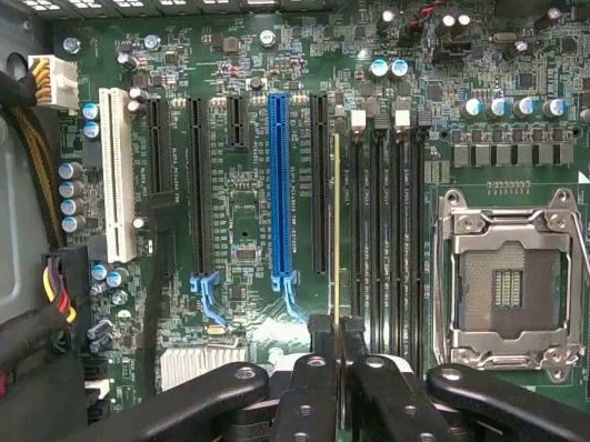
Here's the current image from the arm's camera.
Input: Hey, how wide's the CPU socket? Roughly is fine.
Output: 77 millimeters.
Input: How far does the CPU socket at (509, 271) sit from the motherboard at (457, 196)? Roughly is fine.
Output: 48 millimeters.
